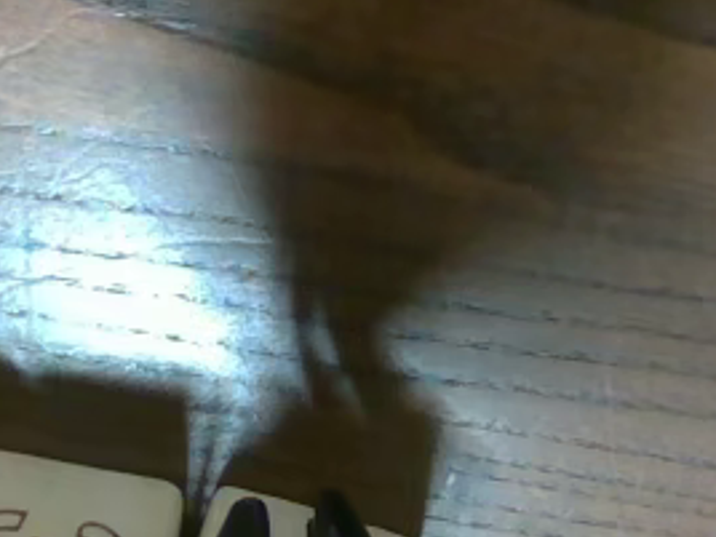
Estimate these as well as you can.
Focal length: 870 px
what is distance of the point at (150, 383) to the camera
In centimeters, please. No need to be exact. Use a full sentence.

The point at (150, 383) sits 11 cm from the camera.

What is the depth value of the point at (340, 450)? In centimeters, please. No need to be exact. Use a full sentence.

The distance from the camera to the point at (340, 450) comes out to 12 cm.

What's the distance to the point at (228, 460) from the camera position? In centimeters, please. No need to be exact. Use a full sentence.

The estimated depth of the point at (228, 460) from the camera is 12 cm.

Estimate the distance from the camera to the point at (132, 399). In centimeters, please. No need to be exact. Use a full sentence.

The camera is separated from the point at (132, 399) by 12 cm.

what depth is the point at (73, 129) at
In centimeters, please. No need to be exact. Use a full sentence.

The point at (73, 129) lies at roughly 10 cm from the camera.

Estimate the distance from the camera to the point at (698, 70). In centimeters, please. No need to be exact. Use a full sentence.

As far as I can tell, the point at (698, 70) is 10 cm from the camera.

Let me know the depth of the point at (6, 319). In centimeters, please. No need to be exact. Use a full sentence.

The estimated depth of the point at (6, 319) from the camera is 11 cm.

Not the pixel distance, the real one: how far is the point at (132, 399) from the point at (73, 129)? In centimeters, please. No need to be exact. Use a full sentence.

As the crow flies, the point at (132, 399) to the point at (73, 129) is 4 cm.

